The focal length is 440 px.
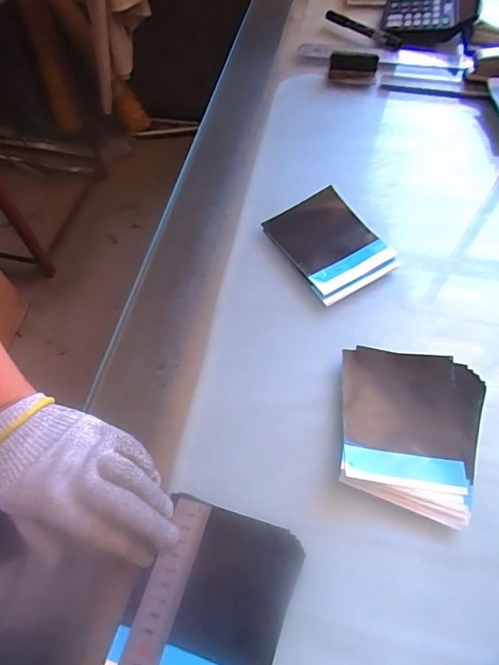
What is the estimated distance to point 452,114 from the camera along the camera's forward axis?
0.68 metres

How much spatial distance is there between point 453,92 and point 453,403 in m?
0.56

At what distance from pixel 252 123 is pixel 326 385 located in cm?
41.6

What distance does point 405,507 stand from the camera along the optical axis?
359mm

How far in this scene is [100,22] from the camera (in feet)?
4.97

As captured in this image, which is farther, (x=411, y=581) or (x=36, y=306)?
(x=36, y=306)

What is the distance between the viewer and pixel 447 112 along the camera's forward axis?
67.7 centimetres

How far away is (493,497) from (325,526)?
14.9 centimetres

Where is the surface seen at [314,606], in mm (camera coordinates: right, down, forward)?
(48, 204, 328)

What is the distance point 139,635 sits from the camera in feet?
1.01

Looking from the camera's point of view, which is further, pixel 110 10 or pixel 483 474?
pixel 110 10

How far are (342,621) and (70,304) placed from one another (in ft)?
4.34

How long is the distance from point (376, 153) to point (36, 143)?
1.60 metres

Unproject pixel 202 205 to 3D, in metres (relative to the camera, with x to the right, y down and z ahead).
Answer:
(-0.057, -0.155, 0.536)

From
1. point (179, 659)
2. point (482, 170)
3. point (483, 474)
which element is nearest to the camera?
point (179, 659)

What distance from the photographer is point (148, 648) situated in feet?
0.99

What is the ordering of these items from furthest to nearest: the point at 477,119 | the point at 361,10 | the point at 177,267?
the point at 361,10, the point at 477,119, the point at 177,267

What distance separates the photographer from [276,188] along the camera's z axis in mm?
552

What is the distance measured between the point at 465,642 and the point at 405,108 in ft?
2.17

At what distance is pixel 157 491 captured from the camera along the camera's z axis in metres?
0.34

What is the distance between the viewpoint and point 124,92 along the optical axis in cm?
174.9

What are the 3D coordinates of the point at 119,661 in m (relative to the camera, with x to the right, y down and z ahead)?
(-0.088, 0.224, 0.300)

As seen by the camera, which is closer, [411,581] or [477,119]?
[411,581]
